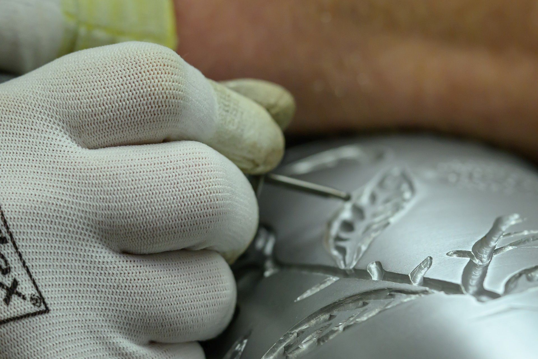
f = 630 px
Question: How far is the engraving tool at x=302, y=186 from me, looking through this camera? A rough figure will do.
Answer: 167 mm

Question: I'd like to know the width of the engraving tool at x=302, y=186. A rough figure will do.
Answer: 3 mm

